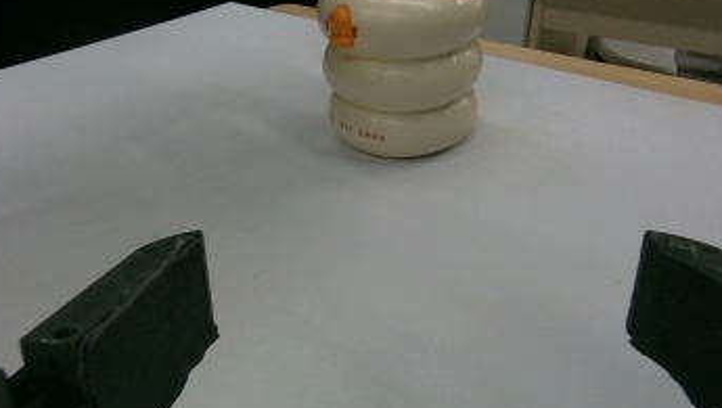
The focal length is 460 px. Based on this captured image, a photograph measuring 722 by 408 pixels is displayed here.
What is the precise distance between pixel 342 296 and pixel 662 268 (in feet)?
0.49

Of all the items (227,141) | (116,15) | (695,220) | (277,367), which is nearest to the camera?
(277,367)

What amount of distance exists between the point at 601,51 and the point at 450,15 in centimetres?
184.8

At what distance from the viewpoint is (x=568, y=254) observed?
22.0 centimetres

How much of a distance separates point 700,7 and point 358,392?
1.41 m

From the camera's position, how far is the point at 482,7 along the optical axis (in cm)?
26.2

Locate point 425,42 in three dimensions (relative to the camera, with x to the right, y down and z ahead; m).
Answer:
(0.036, -0.088, 0.251)

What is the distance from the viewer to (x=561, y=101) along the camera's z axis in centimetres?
35.2

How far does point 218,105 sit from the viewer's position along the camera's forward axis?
38.7cm

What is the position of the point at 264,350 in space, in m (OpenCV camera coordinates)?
(-0.040, 0.061, 0.190)

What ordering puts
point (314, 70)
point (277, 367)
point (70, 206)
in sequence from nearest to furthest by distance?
point (277, 367) → point (70, 206) → point (314, 70)

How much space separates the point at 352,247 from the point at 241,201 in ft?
0.27

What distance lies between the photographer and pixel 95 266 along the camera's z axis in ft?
0.78

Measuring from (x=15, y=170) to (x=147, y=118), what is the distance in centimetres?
9.7

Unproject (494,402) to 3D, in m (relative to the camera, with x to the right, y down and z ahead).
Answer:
(0.049, 0.073, 0.163)

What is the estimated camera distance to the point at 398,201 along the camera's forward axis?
264mm

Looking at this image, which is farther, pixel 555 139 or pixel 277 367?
pixel 555 139

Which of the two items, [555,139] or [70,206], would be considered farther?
[555,139]

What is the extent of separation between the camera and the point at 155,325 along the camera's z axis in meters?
0.07

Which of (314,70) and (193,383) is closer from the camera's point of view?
(193,383)

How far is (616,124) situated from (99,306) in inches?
13.45

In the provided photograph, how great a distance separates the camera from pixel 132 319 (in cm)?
6.6

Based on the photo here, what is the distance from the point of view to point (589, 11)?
51.53 inches
